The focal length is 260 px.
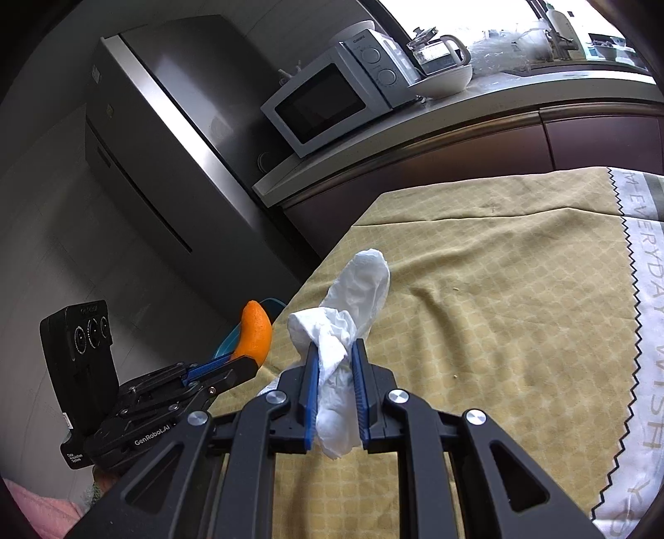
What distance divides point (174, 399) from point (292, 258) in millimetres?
706

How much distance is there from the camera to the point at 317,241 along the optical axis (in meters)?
0.78

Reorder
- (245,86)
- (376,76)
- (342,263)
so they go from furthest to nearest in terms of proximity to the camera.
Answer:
(245,86) > (376,76) > (342,263)

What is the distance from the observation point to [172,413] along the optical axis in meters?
0.11

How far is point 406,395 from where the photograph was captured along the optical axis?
0.08 meters

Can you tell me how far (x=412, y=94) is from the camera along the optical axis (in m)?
0.50

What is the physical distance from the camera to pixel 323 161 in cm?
54.1

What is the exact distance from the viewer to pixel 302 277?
836 mm

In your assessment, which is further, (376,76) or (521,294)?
(376,76)

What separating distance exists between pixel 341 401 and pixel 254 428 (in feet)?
0.16

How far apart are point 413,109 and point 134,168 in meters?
1.00

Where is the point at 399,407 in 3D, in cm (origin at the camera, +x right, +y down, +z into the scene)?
(2.0, 3.7, 7.2)

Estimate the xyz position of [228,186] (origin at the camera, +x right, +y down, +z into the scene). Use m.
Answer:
(-0.306, -0.295, 0.653)

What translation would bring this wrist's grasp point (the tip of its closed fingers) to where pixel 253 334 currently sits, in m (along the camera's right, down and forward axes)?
(-0.062, -0.001, 0.054)

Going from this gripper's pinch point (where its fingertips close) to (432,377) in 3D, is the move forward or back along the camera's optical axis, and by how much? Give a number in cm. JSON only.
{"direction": "forward", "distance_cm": 2.4}

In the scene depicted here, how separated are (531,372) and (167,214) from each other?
1.14 meters

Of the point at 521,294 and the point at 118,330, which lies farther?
the point at 118,330

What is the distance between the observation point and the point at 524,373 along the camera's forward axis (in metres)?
0.11

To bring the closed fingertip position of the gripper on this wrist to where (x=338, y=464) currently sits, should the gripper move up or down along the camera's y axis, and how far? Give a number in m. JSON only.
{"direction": "down", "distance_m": 0.082}

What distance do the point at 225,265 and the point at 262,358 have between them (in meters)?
0.89

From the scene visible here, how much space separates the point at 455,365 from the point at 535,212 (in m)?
0.17

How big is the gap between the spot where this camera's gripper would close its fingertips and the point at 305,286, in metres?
0.21

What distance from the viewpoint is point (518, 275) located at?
158 mm

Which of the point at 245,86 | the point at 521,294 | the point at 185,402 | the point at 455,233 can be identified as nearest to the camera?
the point at 185,402

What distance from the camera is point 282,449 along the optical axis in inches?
2.49

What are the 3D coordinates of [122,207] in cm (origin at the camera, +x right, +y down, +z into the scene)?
(-119.4, -45.1, 101.2)

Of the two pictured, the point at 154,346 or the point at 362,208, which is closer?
the point at 362,208
